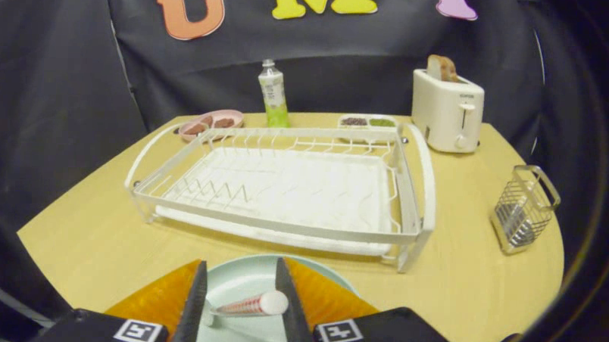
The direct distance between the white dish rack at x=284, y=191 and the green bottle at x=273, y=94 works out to 11.5 in.
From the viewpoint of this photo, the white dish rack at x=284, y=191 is 15.8 in away.
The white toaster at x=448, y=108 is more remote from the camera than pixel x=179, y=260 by 6.1 in.
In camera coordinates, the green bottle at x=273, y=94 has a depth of 21.8 in.
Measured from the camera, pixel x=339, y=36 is 25.7 in away.
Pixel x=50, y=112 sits 18.4 in from the camera.
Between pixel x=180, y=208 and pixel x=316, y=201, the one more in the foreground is pixel x=180, y=208.
